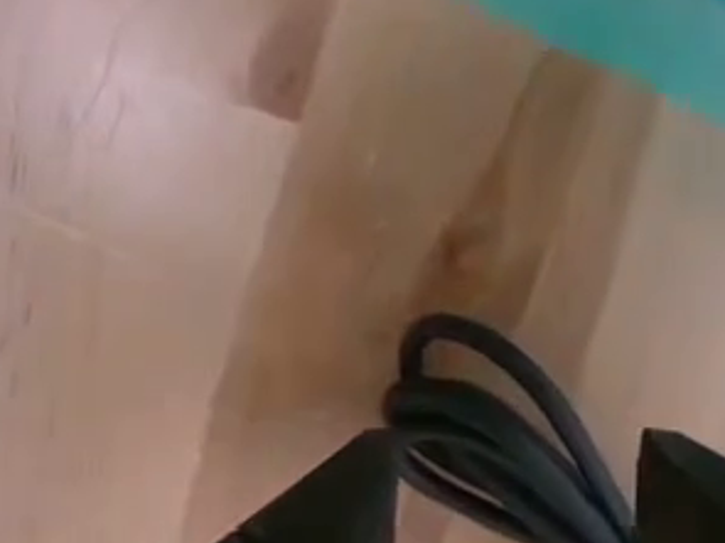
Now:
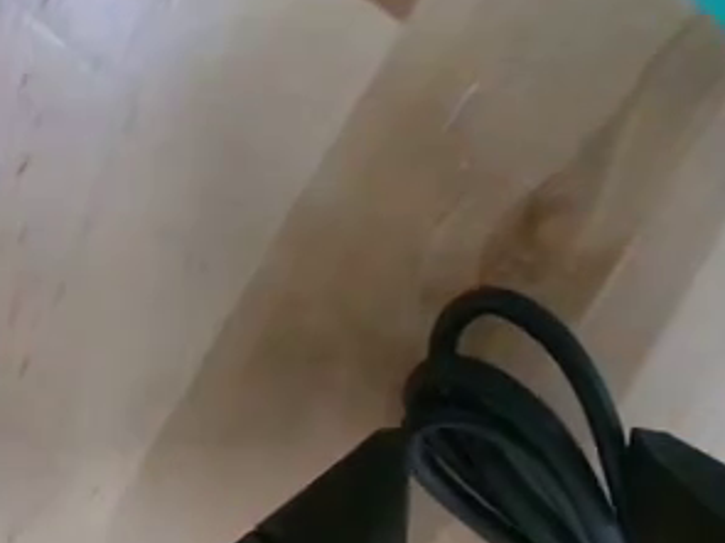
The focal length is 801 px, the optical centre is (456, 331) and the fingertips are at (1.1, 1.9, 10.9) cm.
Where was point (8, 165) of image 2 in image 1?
[16, 315]
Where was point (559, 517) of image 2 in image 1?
[543, 500]
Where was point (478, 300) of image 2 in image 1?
[425, 330]
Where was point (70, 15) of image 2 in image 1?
[34, 187]
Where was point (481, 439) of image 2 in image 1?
[462, 447]
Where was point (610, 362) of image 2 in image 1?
[556, 356]
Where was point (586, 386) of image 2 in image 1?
[539, 390]
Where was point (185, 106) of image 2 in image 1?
[139, 233]
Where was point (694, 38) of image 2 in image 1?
[554, 65]
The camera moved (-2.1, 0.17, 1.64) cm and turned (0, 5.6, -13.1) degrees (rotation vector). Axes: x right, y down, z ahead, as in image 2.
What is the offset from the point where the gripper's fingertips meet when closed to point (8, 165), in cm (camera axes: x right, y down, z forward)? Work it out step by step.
Same point in image 1: (16, 315)
Lens distortion: small
Corrected for the turn = (16, 315) rotated by (0, -5.6, 13.1) degrees = (-75, 199)
Parallax in x = -75 − 8 = -83 px
Pixels from centre = -75 − 456 = -531 px
Depth = (focal length × move right − pixels from centre × move ahead) / parallax = (801 × (-2.1) − (-531) × 1.64) / (-83) = (-1682.1 − (-870.84)) / (-83) = -811.26 / (-83) = 9.8 cm
Right of the camera = (x − centre x) × depth / focal length = (8 − 456) × 9.8 / 801 = -5.5 cm
Down from the camera = (y − centre y) × depth / focal length = (165 − 331) × 9.8 / 801 = -2.0 cm
From the fingertips = (right, down, depth) − fingertips = (-5.5, -2.0, 9.8) − (1.1, 1.9, 10.9) = (-6.6, -3.9, -1.1) cm
Between the fingers? no
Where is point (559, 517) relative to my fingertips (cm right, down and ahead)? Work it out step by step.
Same point in image 1: (543, 500)
Lens distortion: small
Corrected for the turn = (543, 500) rotated by (0, -5.6, 13.1) degrees = (425, 506)
Parallax in x = 425 − 559 = -134 px
Pixels from centre = 425 − 456 = -31 px
Depth = (focal length × move right − pixels from centre × move ahead) / parallax = (801 × (-2.1) − (-31) × 1.64) / (-134) = (-1682.1 − (-50.84)) / (-134) = -1631.26 / (-134) = 12.2 cm
Right of the camera = (x − centre x) × depth / focal length = (559 − 456) × 12.2 / 801 = 1.6 cm
Down from the camera = (y − centre y) × depth / focal length = (517 − 331) × 12.2 / 801 = 2.8 cm
From the fingertips = (right, down, depth) − fingertips = (1.6, 2.8, 12.2) − (1.1, 1.9, 10.9) = (0.5, 0.9, 1.3) cm
Between the fingers? maybe
